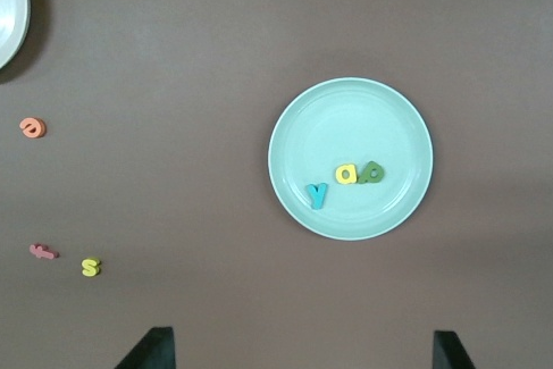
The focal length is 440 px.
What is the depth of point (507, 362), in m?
0.605
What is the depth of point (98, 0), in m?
0.529
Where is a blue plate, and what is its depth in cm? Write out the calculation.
Location: (354, 122)
Opposite edges: (268, 158), (432, 158)
Size in pixels = 432 − 268 = 164 px
Real size ≈ 19.9 cm
Distance from the camera = focal length × real size ÷ size in pixels = 440 × 19.9 ÷ 164 = 53.4 cm
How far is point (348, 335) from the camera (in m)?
0.604
